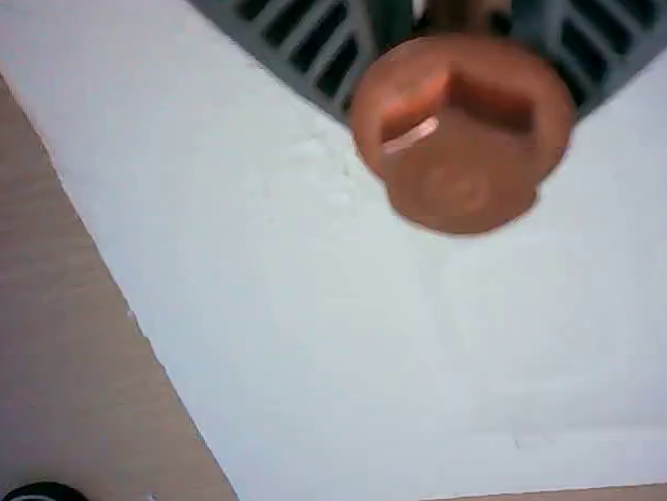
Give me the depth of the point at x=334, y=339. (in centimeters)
17.9 cm or so.

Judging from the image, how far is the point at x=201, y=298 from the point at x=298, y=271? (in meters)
About 0.037 m apart.

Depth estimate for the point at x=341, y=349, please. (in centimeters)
It's 18.0 cm away.

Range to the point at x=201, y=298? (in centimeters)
Looks like 17.7 cm.

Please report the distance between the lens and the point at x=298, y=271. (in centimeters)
Approximately 17.2 cm.

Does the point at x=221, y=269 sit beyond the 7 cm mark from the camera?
yes

